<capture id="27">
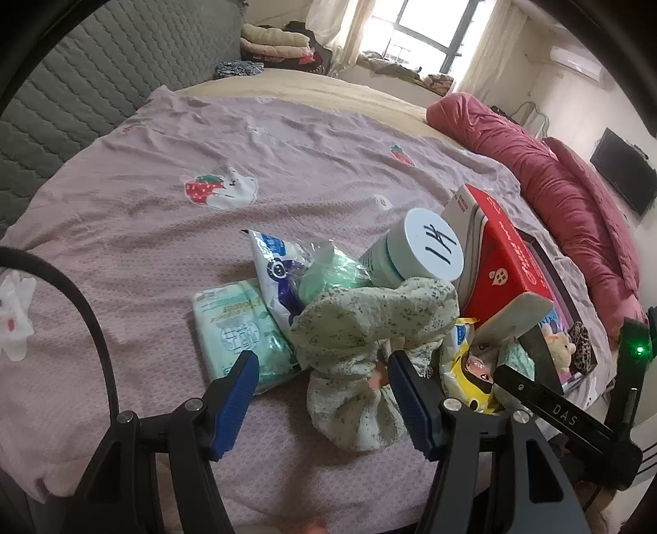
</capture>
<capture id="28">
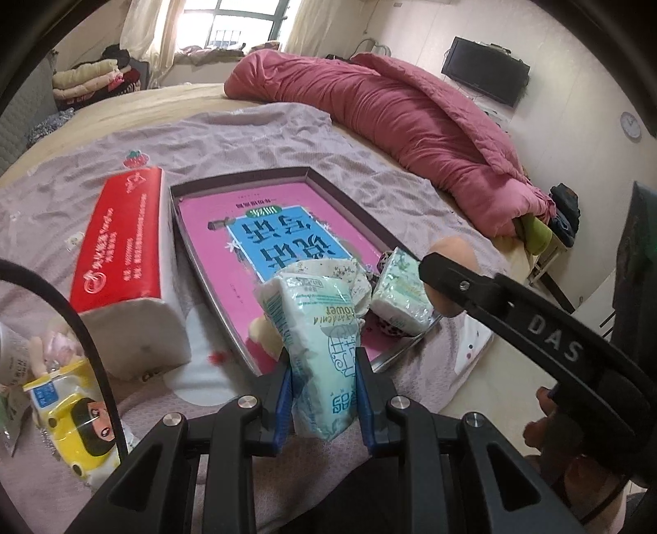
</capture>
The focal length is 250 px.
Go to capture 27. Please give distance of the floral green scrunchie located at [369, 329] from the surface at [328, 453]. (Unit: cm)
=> 9.1 cm
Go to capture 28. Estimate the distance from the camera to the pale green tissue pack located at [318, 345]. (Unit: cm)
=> 10.4 cm
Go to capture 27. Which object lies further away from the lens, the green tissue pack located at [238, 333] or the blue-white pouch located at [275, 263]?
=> The blue-white pouch
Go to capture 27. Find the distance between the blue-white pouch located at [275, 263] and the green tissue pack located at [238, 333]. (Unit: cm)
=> 5.5 cm
